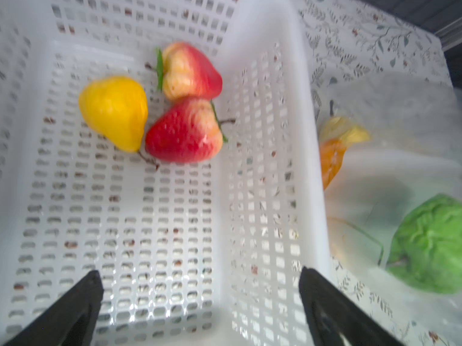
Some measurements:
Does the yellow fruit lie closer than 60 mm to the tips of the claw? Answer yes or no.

No.

